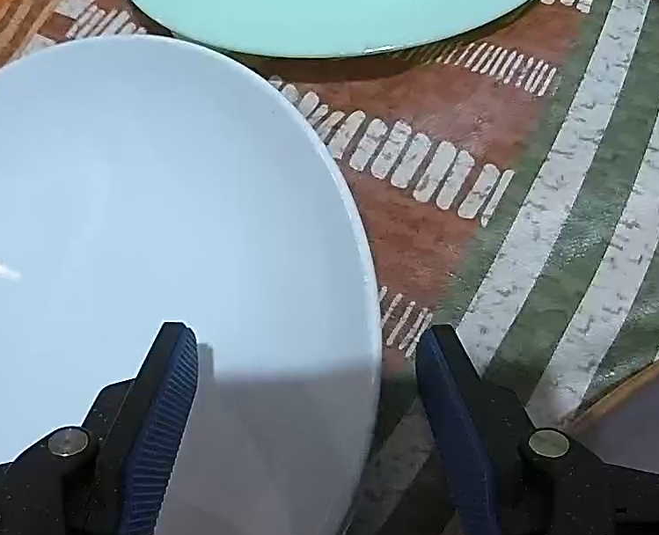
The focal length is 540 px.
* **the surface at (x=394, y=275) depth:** 0.129 m.
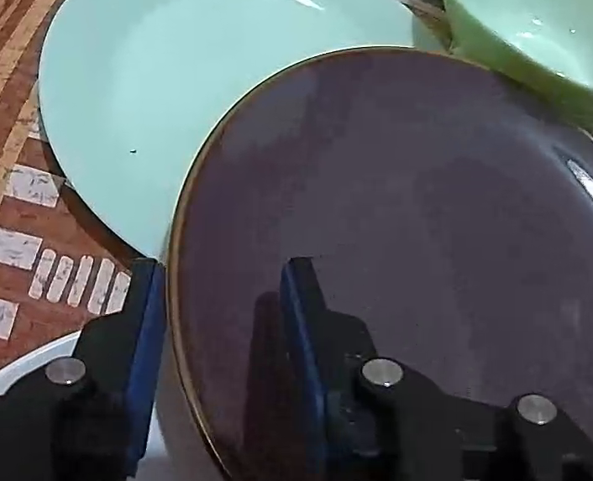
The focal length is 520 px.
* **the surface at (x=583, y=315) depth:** 0.165 m.
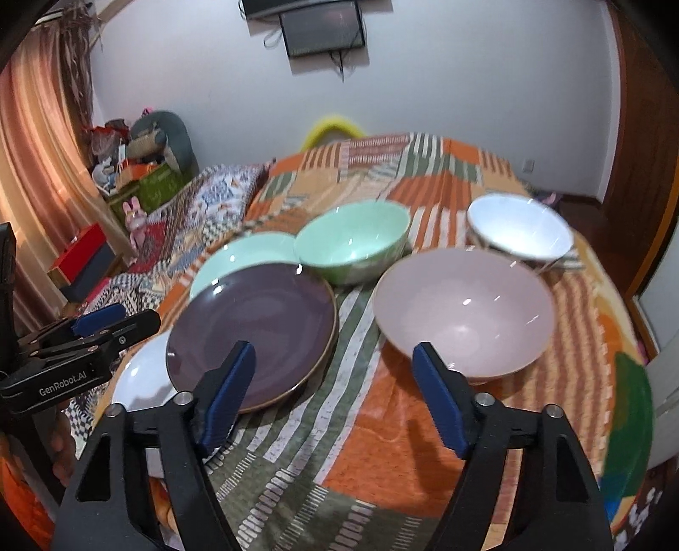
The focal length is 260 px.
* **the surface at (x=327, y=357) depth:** 0.227 m.
